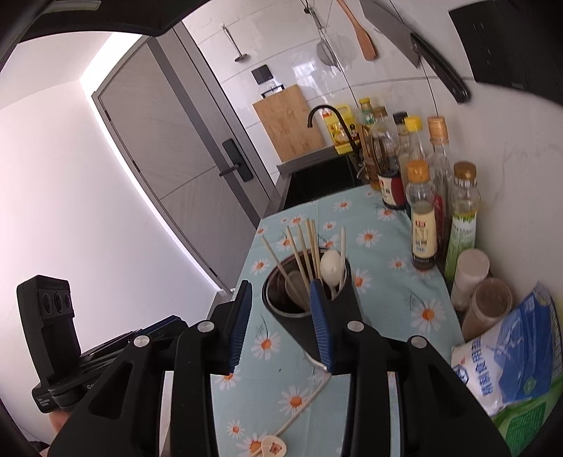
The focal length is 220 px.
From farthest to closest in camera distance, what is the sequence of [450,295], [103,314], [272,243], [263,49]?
[103,314] > [263,49] > [272,243] > [450,295]

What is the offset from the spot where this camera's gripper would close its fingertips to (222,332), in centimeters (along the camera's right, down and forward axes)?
(-2.4, 0.4, -4.9)

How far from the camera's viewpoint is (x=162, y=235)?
1557 millimetres

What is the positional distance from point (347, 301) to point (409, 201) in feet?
0.620

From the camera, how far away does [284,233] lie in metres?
0.658

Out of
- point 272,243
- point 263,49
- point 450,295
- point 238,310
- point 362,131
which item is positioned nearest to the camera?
point 238,310

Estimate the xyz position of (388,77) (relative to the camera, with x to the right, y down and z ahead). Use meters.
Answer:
(0.262, -0.371, 0.365)

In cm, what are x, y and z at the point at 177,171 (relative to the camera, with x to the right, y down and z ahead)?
(-68.6, -42.2, 130.0)

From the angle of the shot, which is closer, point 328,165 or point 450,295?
point 450,295

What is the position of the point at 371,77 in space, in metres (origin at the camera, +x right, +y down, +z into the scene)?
(0.279, -0.472, 0.484)

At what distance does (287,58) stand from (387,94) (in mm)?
665

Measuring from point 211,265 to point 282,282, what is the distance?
1.639m

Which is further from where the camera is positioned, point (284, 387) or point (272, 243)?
point (272, 243)

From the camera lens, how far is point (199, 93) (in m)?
0.977

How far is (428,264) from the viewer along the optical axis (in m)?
0.319

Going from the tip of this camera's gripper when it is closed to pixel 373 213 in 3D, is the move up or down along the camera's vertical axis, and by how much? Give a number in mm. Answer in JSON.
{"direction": "up", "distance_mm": 90}

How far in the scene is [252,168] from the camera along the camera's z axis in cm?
122.7

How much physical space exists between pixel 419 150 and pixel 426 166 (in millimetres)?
96

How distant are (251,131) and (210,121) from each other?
0.840 ft

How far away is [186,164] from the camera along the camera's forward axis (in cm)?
126.6

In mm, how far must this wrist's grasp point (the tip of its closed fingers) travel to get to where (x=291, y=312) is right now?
173

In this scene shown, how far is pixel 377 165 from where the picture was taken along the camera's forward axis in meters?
0.466

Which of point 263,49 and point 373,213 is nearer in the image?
point 373,213

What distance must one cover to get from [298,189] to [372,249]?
0.703 m

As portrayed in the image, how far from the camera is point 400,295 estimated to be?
324 mm

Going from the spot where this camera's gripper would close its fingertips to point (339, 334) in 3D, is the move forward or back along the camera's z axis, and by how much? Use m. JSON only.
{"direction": "back", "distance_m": 0.051}

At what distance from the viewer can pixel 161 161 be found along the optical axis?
49.83 inches
